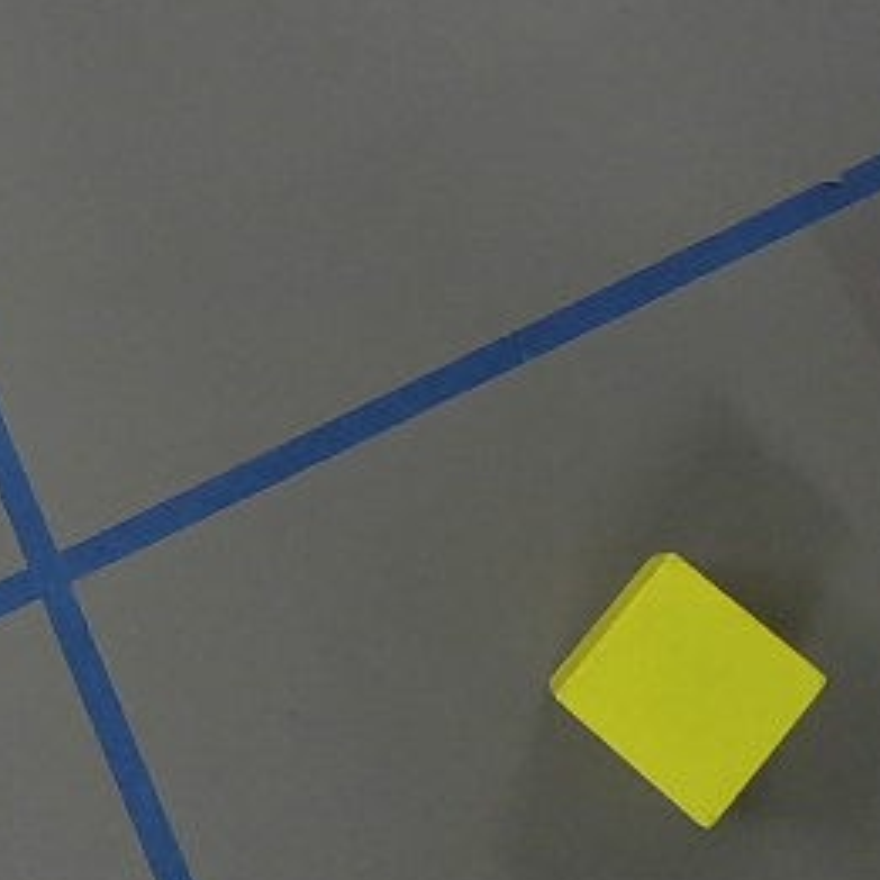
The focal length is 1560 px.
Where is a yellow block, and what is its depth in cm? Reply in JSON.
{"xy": [676, 676], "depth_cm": 40.3}
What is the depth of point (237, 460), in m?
0.479
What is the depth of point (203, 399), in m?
0.485
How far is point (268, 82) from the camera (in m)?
0.506
